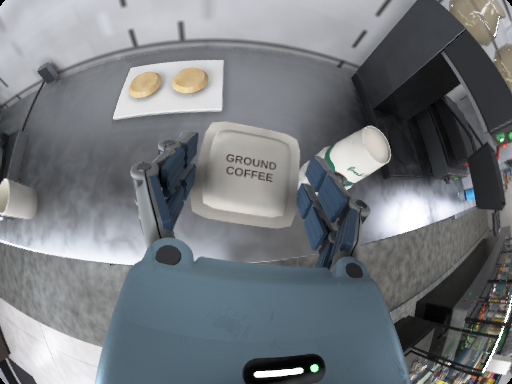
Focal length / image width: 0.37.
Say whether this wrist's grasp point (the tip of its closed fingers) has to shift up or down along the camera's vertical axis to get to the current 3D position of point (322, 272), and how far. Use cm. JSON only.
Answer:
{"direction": "down", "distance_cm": 4.1}

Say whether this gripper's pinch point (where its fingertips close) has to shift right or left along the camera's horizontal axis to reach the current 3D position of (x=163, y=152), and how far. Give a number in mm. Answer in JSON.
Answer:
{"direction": "left", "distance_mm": 51}

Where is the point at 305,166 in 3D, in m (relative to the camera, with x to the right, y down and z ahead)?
(0.102, -0.052, 0.380)

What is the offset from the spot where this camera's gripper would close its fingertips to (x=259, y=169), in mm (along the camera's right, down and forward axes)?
(7, -6, 14)

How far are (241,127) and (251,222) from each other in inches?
3.57

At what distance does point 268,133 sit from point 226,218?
91 millimetres

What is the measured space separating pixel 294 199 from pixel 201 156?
9.2cm

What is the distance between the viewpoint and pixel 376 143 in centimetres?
22.9

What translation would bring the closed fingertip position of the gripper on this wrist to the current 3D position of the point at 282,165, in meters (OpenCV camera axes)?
(0.027, -0.011, 0.018)

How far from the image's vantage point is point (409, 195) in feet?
1.691

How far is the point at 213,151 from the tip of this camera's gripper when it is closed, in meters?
0.042

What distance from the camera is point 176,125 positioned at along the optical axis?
41.3 cm

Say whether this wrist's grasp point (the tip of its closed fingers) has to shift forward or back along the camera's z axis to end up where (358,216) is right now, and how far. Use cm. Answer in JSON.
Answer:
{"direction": "back", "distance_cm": 5.8}

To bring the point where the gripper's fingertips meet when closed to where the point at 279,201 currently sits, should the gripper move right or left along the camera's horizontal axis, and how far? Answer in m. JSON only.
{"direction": "right", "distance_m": 0.023}

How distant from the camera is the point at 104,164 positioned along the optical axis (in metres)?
0.359

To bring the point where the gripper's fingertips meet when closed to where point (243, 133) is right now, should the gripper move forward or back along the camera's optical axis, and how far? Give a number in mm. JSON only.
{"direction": "forward", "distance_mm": 21}

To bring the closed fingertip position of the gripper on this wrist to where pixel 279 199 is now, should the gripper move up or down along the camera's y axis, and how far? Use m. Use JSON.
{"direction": "down", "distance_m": 0.019}

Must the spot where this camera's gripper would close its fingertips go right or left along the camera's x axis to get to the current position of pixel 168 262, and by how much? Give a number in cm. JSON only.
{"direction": "left", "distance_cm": 2.0}

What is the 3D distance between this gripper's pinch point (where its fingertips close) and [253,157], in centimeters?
2.3

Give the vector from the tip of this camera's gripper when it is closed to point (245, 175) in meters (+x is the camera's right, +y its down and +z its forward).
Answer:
(-0.005, -0.001, 0.010)
